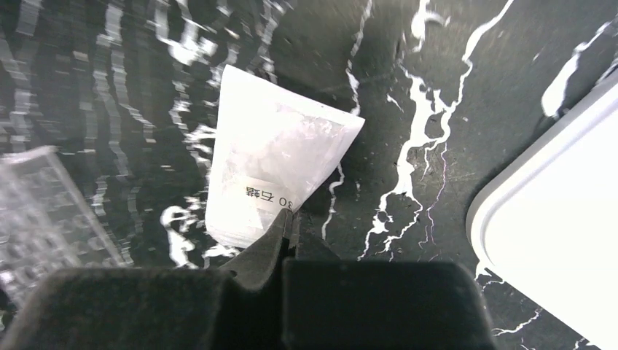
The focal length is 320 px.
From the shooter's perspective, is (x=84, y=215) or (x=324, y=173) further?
(x=84, y=215)

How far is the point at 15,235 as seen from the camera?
249 mm

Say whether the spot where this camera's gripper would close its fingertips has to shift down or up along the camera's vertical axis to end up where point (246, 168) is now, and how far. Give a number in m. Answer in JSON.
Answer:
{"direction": "up", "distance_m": 0.022}

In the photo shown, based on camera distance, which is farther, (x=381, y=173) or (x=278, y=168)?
(x=381, y=173)

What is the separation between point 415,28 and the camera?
0.143 metres

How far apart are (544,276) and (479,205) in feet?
0.174

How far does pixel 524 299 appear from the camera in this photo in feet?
0.618

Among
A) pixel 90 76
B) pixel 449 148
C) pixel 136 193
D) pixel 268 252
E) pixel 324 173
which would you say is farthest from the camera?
pixel 136 193

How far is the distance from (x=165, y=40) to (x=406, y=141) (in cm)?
13.8

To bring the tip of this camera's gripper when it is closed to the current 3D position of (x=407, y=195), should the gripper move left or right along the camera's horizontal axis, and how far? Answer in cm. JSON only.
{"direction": "right", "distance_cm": 6.2}

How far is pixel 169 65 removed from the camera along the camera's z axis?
6.75 inches

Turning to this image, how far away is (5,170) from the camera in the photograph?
218 millimetres

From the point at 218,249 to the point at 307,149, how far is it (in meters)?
0.120

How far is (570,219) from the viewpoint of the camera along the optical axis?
151 mm

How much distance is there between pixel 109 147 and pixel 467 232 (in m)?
0.223

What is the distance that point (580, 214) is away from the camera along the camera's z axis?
149mm

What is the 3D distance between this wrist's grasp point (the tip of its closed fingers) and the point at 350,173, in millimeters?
46

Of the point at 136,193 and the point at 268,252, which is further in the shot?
the point at 136,193

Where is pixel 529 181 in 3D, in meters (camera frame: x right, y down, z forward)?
(0.105, 0.002, 0.149)

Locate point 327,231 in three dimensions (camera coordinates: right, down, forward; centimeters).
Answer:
(1.1, 3.3, 19.5)

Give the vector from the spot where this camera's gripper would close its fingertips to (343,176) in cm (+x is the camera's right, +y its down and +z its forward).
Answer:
(2.7, -1.9, 2.9)

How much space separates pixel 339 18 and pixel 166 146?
0.407ft

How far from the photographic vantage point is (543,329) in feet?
0.637

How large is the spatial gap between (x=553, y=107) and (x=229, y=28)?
0.525 ft

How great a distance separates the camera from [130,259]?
23.8cm

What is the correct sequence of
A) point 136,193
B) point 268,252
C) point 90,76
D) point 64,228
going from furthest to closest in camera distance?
point 64,228 > point 136,193 > point 90,76 > point 268,252

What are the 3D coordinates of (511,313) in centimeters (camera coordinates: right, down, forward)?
(12.5, 8.4, 19.4)
